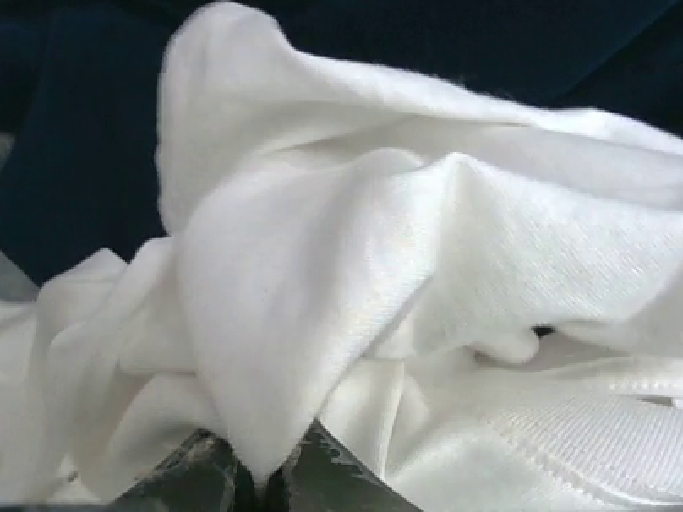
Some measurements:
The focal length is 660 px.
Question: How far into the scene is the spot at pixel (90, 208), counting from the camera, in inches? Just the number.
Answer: 17.7

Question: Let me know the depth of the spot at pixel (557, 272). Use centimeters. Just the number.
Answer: 12.5

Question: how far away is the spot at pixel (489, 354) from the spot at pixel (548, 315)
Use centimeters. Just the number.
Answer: 2.0

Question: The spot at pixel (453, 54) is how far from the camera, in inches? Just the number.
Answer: 14.5

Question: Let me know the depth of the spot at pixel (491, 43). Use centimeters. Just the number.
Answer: 35.1

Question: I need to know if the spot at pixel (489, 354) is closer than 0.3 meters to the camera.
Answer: yes

